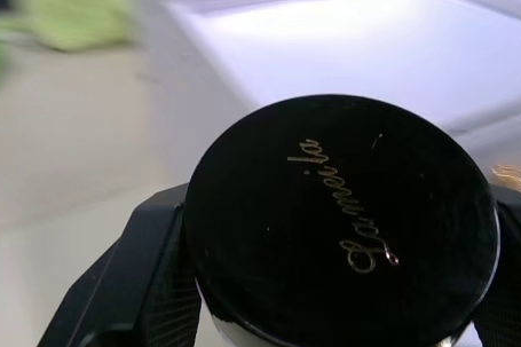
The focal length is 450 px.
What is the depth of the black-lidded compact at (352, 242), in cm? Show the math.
Actual size ≈ 4.7 cm
Opposite edges: (187, 242), (498, 242)
Size in pixels = 498 - 187 = 311 px
Depth = focal length × actual size / size in pixels = 450 × 4.7 / 311 = 6.8 cm
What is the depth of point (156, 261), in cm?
6.6
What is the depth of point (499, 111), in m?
0.14
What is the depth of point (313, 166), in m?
0.08
